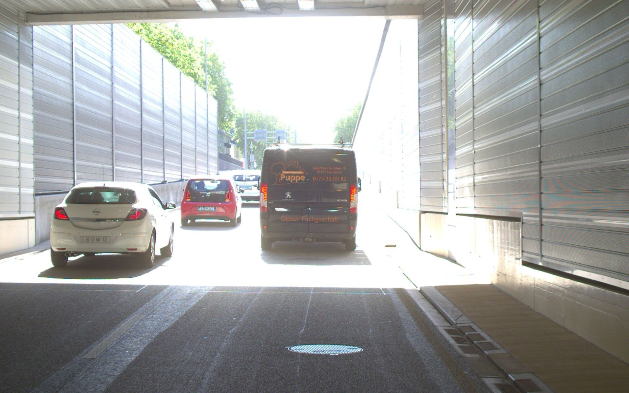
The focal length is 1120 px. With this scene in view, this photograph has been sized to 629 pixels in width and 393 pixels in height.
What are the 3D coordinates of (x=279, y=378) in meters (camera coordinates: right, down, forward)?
(-0.26, 1.43, 8.70)

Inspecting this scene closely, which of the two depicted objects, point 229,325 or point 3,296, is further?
point 3,296

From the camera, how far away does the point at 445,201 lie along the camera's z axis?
860 inches

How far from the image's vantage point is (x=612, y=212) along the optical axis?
9520mm

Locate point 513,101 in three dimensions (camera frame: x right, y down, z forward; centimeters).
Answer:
(260, -116, 1450)

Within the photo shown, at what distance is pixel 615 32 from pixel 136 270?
1074cm

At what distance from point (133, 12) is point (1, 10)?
326 cm

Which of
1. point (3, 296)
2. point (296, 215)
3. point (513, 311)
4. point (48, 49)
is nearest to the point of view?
point (513, 311)

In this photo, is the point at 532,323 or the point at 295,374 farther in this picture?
the point at 532,323

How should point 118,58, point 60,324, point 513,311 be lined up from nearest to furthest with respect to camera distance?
1. point 60,324
2. point 513,311
3. point 118,58

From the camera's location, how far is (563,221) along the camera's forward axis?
11.5 metres

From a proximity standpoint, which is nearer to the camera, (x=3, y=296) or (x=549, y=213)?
(x=549, y=213)

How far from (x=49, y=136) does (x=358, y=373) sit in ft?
58.0

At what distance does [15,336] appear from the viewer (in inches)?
421

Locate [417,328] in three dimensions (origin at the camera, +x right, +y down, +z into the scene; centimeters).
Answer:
(109, 141, 1170)

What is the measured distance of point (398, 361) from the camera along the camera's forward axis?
959cm

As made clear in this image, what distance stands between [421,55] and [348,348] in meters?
16.0

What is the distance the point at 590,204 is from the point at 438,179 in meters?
12.2

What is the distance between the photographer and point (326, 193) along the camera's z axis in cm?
2254

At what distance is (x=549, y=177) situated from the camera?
40.1ft

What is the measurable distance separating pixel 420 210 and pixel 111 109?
10.2 m

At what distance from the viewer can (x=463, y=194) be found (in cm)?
1968

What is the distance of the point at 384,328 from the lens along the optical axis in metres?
11.8
